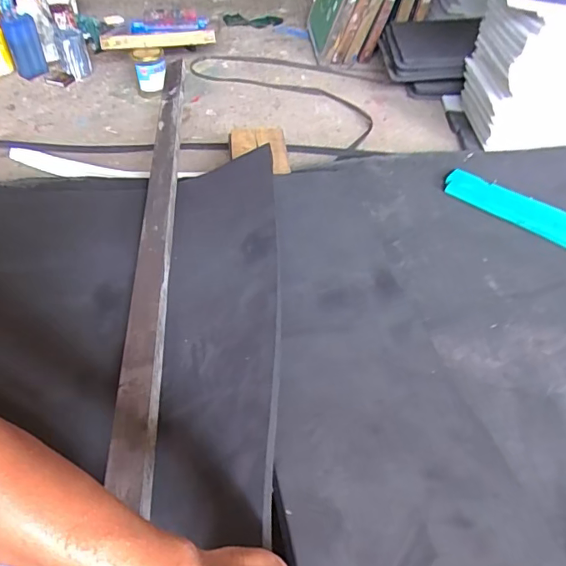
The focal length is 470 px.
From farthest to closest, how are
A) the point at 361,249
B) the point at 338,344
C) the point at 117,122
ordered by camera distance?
the point at 117,122, the point at 361,249, the point at 338,344

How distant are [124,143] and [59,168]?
0.192 metres

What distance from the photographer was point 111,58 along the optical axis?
58.64 inches

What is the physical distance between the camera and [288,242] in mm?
822

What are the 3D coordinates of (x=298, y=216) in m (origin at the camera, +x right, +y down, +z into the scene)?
(0.027, -0.124, 0.883)

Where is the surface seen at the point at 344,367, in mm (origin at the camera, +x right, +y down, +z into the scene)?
(85, 117, 664)

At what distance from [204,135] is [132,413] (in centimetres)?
95.4

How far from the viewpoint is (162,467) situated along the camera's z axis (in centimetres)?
57.6

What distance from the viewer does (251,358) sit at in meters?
0.591

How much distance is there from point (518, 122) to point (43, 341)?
3.821 feet

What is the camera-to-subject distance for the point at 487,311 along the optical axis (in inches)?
32.17

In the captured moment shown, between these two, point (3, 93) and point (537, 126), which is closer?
point (537, 126)

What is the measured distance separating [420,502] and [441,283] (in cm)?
43.7

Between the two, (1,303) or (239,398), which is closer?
(239,398)

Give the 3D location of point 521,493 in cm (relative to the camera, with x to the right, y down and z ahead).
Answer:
(27.2, 24.0, 55.7)

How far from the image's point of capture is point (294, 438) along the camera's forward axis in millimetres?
545

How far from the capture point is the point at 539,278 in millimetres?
858

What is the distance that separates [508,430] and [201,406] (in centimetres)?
43.2

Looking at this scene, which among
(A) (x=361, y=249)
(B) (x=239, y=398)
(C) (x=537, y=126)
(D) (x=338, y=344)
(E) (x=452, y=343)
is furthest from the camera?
(C) (x=537, y=126)

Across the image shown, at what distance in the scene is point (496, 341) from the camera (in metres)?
0.776

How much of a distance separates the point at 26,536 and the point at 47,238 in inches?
26.84

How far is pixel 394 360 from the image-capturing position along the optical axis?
681 millimetres

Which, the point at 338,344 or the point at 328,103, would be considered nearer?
the point at 338,344
